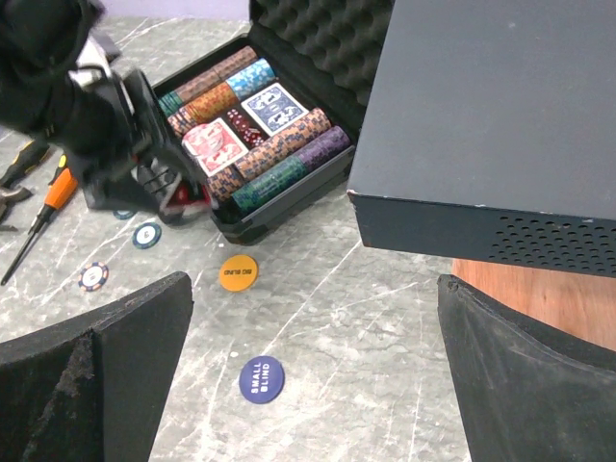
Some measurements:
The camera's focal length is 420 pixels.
What would you say the width of the blue disc located at (262, 375) is in cm? Tell me briefly.
About 4.8cm, judging by the image.
Tell which is farther away: the case located at (316, 38) or the blue disc located at (262, 375). Answer in a sentence.
The case is the farther one.
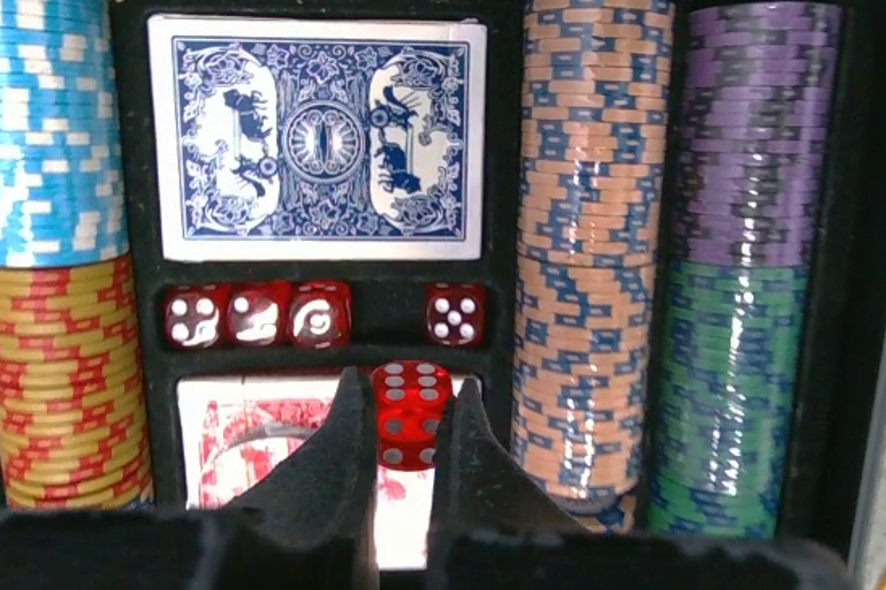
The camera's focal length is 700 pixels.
What would you say the width of the small red die located at (196, 303) is in cm? Tell me briefly.
About 1.7cm, judging by the image.
